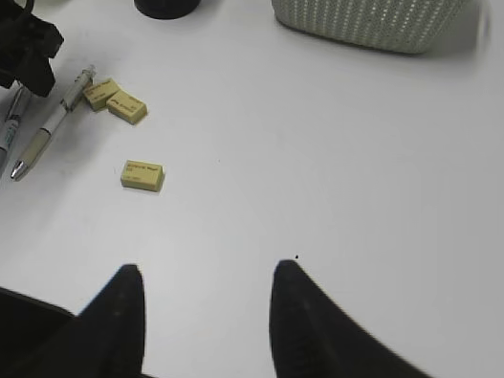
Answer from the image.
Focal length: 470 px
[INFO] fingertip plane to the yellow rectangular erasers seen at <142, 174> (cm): 25
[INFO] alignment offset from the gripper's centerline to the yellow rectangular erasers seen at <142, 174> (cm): left 5, down 6
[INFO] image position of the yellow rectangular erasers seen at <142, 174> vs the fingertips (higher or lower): higher
